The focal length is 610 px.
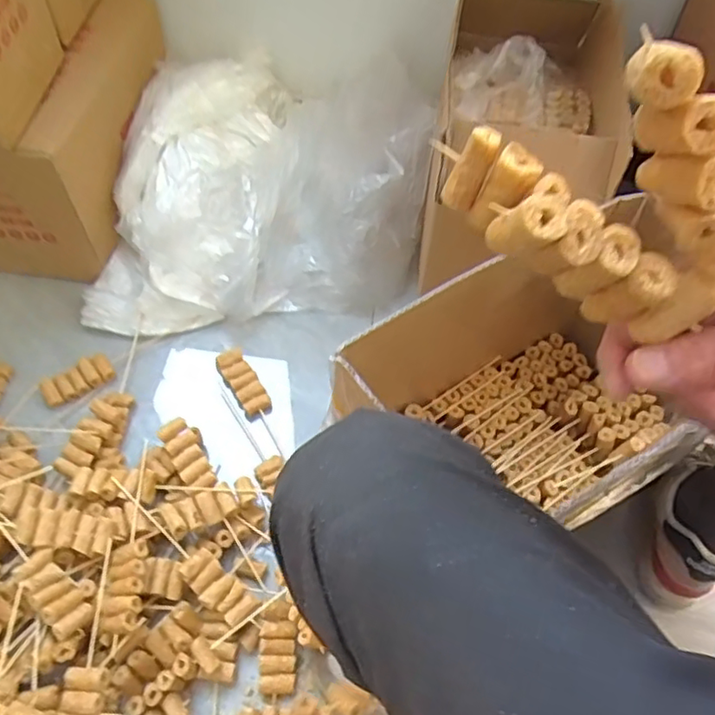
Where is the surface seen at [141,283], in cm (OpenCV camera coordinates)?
(-30.3, -10.4, 85.9)

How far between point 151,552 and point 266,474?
15.5 cm

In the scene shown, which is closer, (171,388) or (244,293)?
(244,293)

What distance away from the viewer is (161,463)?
2.414 feet

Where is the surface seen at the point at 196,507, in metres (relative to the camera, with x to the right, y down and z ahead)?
(-0.181, 0.170, 0.692)

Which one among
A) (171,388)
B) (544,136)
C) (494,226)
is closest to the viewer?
(494,226)

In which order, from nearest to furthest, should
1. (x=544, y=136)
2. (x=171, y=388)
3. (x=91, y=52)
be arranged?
(x=544, y=136), (x=91, y=52), (x=171, y=388)

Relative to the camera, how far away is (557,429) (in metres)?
0.716

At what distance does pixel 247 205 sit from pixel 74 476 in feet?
1.343

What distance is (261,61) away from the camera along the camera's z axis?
0.952 m

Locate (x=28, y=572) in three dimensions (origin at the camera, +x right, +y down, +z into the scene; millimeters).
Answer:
(-326, 214, 610)

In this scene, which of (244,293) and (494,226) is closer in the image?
(494,226)

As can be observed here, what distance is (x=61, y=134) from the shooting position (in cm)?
76.6

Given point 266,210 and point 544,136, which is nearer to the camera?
point 544,136

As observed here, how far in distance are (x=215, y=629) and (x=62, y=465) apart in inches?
10.57

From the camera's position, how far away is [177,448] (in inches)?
28.66

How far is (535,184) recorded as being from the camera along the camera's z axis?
0.275 metres

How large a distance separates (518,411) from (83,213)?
0.602 metres

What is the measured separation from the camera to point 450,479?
306 millimetres

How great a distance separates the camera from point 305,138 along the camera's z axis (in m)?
0.815

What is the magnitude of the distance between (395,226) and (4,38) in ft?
1.666

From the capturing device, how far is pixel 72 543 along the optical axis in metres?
0.637

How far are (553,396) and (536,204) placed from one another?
1.825 ft
